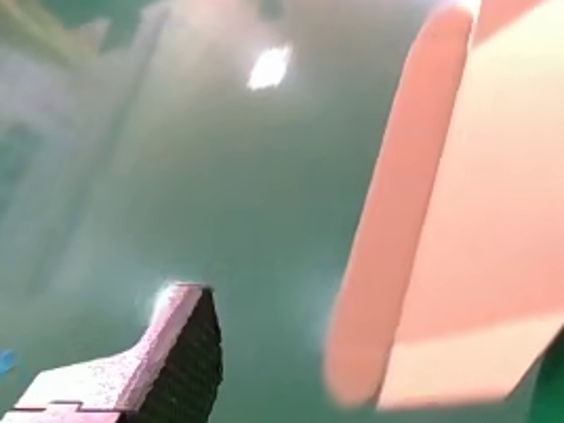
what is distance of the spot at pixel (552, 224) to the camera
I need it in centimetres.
48.2 centimetres
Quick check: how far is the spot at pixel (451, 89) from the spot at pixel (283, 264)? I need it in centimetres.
127.3 centimetres
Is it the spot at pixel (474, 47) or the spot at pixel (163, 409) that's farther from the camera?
the spot at pixel (474, 47)
